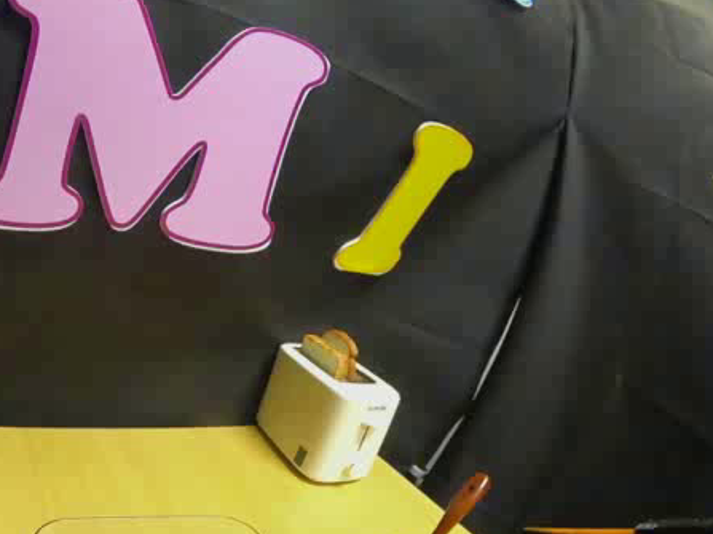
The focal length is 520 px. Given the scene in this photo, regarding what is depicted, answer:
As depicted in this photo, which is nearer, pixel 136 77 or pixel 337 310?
pixel 136 77

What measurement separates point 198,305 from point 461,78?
1.769ft

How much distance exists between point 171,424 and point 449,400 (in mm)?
484

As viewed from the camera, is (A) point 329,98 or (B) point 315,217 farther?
(B) point 315,217

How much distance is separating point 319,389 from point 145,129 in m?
0.443

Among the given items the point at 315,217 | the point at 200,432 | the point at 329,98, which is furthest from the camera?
the point at 200,432

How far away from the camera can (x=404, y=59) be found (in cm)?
63.7

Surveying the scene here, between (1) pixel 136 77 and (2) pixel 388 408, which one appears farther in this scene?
(2) pixel 388 408

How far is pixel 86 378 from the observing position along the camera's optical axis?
565mm

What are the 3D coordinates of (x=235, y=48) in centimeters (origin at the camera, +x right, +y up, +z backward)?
(-9.8, 26.2, -49.2)

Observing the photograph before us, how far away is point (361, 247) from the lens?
2.371 feet

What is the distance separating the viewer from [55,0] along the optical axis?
1.170ft

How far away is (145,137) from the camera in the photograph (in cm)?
47.2

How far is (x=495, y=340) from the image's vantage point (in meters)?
0.846

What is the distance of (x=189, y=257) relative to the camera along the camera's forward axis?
573mm

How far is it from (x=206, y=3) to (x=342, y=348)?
532 mm

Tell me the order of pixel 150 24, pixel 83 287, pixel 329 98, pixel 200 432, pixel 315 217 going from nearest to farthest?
pixel 150 24 → pixel 83 287 → pixel 329 98 → pixel 315 217 → pixel 200 432

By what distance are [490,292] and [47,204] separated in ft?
2.106

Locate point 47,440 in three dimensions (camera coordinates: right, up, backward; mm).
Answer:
(-407, -271, -559)

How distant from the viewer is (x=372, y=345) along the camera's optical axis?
785 mm

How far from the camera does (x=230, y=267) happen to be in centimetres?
61.7

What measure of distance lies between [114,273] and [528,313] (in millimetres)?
601

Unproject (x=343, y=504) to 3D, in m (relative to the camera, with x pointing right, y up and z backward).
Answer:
(0.010, -0.378, -0.680)
